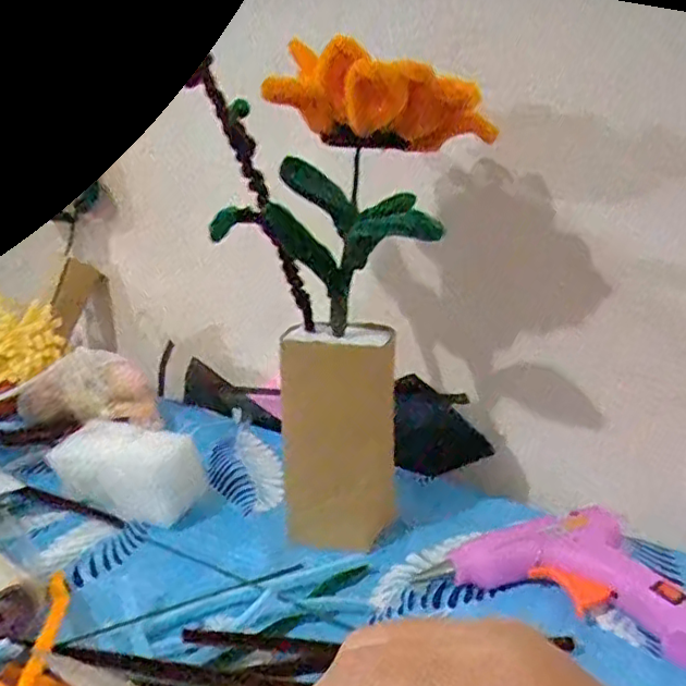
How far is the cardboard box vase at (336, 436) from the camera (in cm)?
40.8
